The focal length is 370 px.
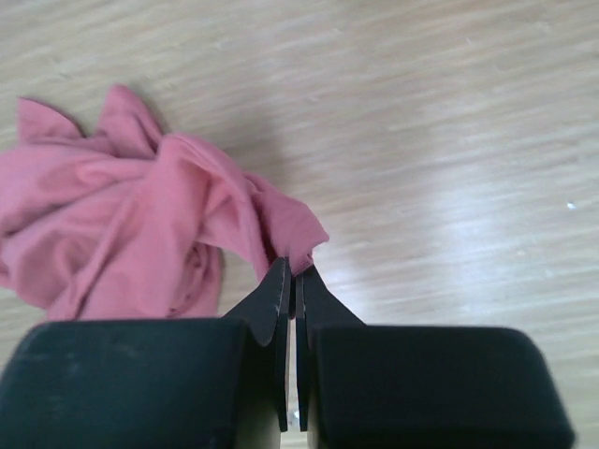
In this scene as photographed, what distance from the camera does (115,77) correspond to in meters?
0.339

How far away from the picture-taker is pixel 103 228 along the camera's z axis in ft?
1.010

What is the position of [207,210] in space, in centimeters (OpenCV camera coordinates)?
(-6.6, -1.0, 26.0)

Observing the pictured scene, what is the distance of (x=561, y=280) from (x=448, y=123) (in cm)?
15.5

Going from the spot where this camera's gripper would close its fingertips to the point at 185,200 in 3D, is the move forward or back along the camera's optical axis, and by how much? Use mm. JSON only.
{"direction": "forward", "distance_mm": 101}

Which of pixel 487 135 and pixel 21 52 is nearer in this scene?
pixel 487 135

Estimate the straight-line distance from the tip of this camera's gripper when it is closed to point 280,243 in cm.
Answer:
1.1

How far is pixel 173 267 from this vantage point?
0.280 metres

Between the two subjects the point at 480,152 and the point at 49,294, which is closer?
the point at 480,152

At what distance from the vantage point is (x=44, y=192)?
317mm

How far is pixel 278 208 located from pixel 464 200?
0.644ft

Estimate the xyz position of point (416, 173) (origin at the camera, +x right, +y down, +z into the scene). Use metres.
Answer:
(0.095, -0.042, 0.302)

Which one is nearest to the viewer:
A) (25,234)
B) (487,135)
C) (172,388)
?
(172,388)

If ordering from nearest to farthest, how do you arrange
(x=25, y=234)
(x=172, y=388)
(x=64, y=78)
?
(x=172, y=388) < (x=25, y=234) < (x=64, y=78)

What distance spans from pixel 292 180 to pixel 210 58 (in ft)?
0.428

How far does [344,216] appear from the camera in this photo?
0.315m

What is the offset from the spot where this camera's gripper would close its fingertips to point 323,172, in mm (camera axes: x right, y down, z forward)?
(22, -62, 165)

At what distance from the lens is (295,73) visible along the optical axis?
0.311m

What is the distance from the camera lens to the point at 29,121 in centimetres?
34.6

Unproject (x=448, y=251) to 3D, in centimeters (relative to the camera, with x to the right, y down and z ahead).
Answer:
(12.3, 2.3, 30.4)

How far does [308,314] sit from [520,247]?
27.1 centimetres

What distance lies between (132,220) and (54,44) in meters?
0.206

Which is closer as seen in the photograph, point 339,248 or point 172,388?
point 172,388

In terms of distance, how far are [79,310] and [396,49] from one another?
337mm

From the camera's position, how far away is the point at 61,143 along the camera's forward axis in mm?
335

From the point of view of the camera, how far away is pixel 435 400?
30mm

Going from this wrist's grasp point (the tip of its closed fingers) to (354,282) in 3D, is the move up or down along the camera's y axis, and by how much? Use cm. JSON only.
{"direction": "down", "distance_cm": 3.3}
